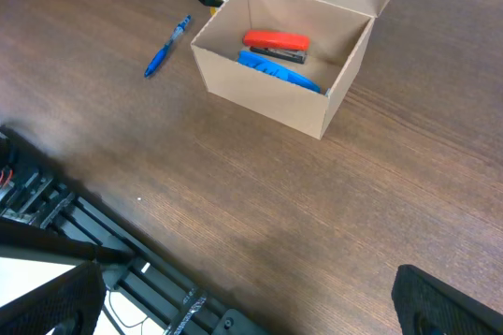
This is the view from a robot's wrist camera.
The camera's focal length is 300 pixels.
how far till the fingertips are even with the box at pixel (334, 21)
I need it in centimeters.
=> Something like 38.1 cm.
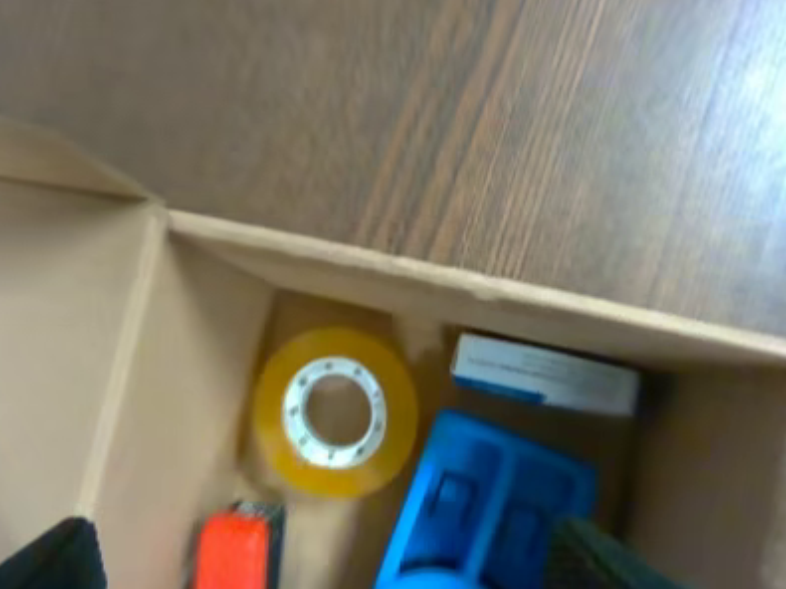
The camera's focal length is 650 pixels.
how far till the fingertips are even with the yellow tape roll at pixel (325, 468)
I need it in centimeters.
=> Something like 10.1 cm.
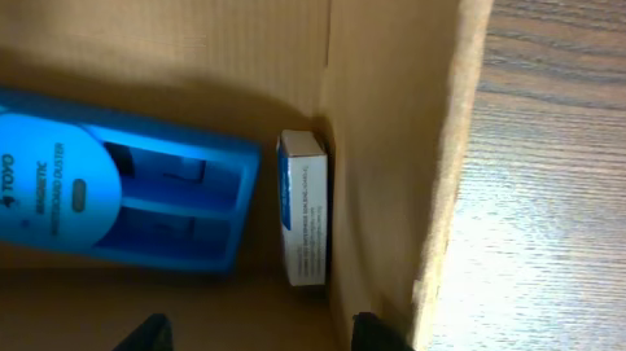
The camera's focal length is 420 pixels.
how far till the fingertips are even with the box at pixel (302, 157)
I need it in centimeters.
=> Something like 6.1 cm.
